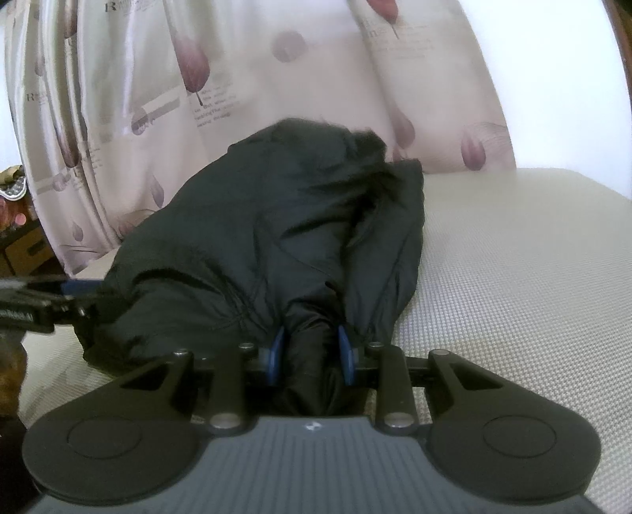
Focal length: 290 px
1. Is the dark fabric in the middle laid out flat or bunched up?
It is bunched up and crumpled into a heap.
2. In this image, which is closer: the mattress at pixel (514, 277) or the spot at (343, 72)? Answer in a sentence.
The mattress at pixel (514, 277) is closest.
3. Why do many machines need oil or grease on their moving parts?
Lubrication cuts friction, so the parts wear less and stay cooler.
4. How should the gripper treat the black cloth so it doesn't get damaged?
Pinch a fold gently and lift slowly, without snagging.
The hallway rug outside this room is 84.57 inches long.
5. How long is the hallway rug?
84.57 inches
6. How much distance separates the camera from the spot at (373, 436)? Tell me briefly.
Close to 0.051 m.
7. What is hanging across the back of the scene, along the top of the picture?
It is a pale curtain printed with dark pinkish leaf or petal shapes and some writing.
8. Seen from the camera, which is farther off, the spot at (505, 333) or the spot at (426, 131)? Answer in a sentence.
I'd go with the spot at (426, 131).
